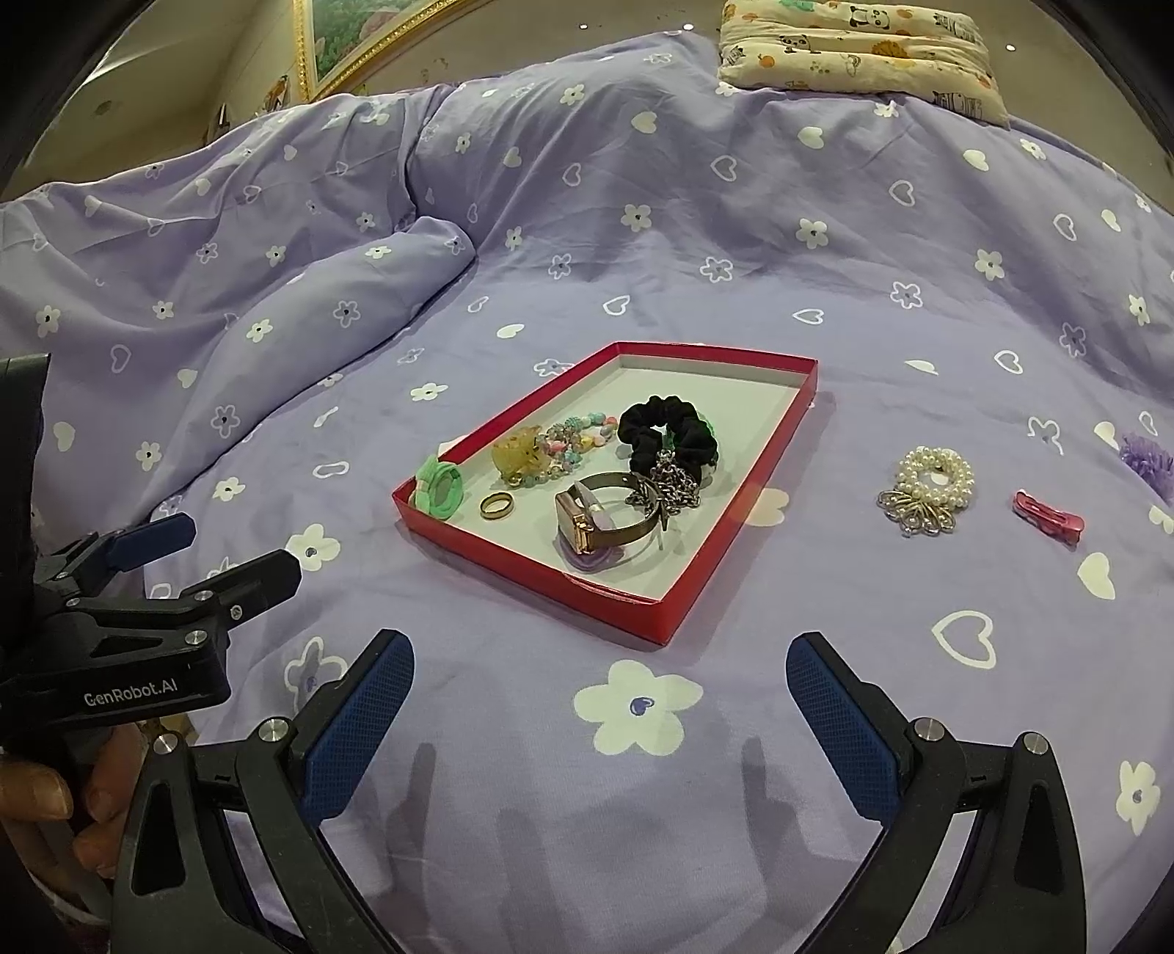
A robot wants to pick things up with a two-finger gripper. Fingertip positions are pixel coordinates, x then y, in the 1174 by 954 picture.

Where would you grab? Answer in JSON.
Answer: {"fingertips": [[712, 495], [781, 512]]}

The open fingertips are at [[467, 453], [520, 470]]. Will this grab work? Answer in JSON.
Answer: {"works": false, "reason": "slips"}

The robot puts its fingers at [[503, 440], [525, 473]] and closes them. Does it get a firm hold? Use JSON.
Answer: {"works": true}

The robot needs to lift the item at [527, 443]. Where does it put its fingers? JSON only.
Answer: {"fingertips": [[490, 478], [551, 434]]}

